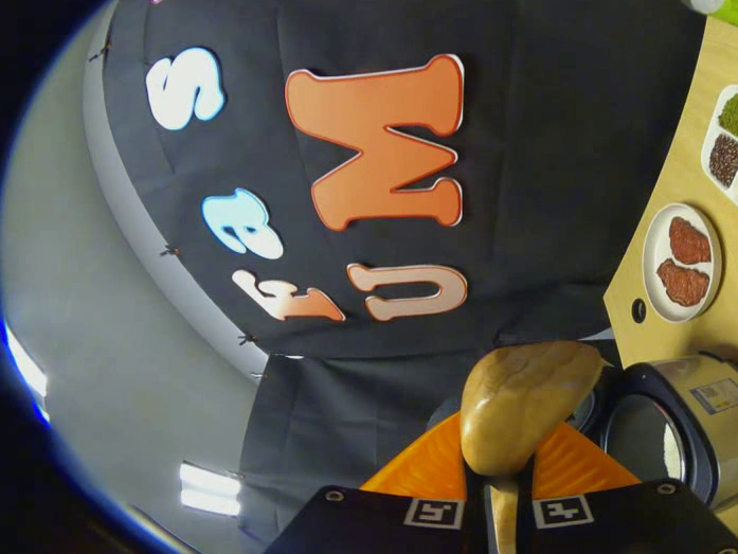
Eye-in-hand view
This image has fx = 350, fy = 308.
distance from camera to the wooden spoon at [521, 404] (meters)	0.080
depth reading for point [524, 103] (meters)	0.422
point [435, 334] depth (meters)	0.991
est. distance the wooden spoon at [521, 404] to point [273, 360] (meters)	1.444
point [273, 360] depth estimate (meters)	1.396
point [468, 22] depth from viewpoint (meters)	0.342
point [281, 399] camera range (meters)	1.287
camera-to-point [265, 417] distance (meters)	1.259
